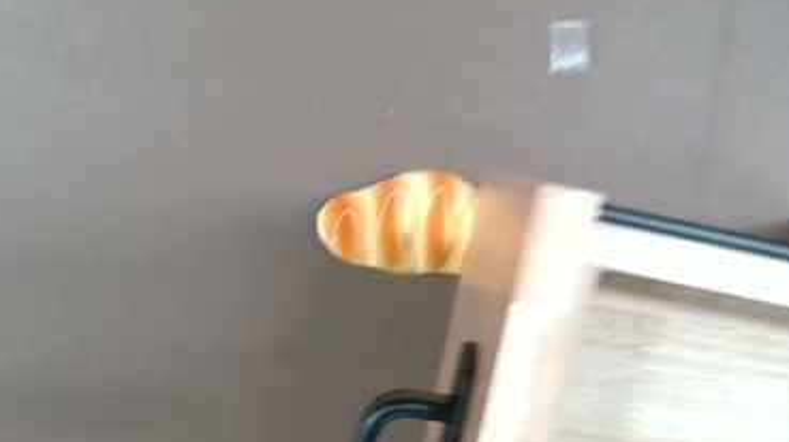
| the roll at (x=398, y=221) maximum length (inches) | 3.7 |
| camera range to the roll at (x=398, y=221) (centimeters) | 49.2 |
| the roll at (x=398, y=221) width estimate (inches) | 2.3 |
